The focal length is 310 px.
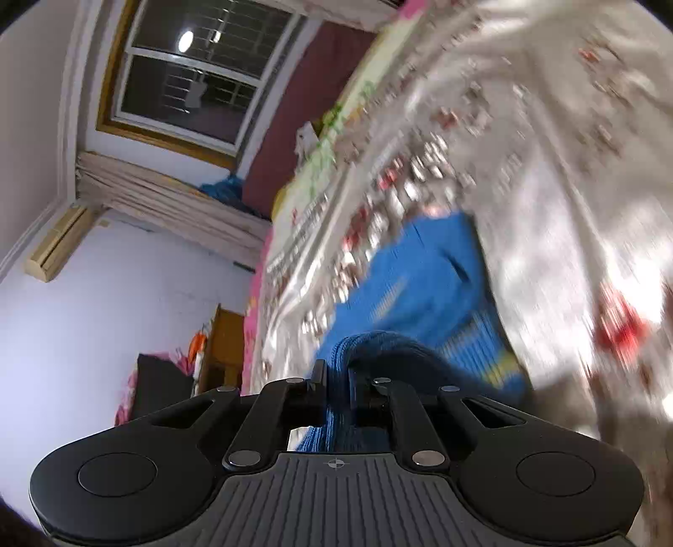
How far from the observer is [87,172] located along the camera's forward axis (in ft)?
6.669

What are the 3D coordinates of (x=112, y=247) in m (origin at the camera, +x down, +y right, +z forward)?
(-0.385, -1.947, 2.193)

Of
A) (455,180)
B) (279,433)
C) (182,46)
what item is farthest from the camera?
(182,46)

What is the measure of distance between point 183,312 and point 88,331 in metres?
0.796

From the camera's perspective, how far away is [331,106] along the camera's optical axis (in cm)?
177.3

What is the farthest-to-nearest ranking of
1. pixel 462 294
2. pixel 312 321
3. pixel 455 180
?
pixel 312 321 > pixel 455 180 > pixel 462 294

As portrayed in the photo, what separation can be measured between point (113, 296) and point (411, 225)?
2.426 meters

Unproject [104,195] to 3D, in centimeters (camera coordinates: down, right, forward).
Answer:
(-88.7, -213.7, 219.8)

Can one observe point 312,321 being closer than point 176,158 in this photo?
Yes

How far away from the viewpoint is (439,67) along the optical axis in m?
0.435

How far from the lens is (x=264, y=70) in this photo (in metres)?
1.829

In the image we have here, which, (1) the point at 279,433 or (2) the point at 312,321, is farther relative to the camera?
(2) the point at 312,321

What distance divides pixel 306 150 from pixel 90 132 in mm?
2056

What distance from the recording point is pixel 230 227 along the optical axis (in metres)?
2.428

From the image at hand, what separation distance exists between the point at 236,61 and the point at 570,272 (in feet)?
8.655

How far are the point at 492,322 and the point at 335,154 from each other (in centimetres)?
74.1

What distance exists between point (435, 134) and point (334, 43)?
5.644 ft

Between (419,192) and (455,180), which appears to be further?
(419,192)

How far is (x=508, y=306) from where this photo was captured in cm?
23.3

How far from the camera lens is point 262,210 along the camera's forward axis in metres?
2.457

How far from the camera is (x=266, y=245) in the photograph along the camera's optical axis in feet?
4.880

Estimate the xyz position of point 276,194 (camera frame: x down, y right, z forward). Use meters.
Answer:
(-0.752, -0.473, 2.312)

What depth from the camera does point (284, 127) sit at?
1.943 metres
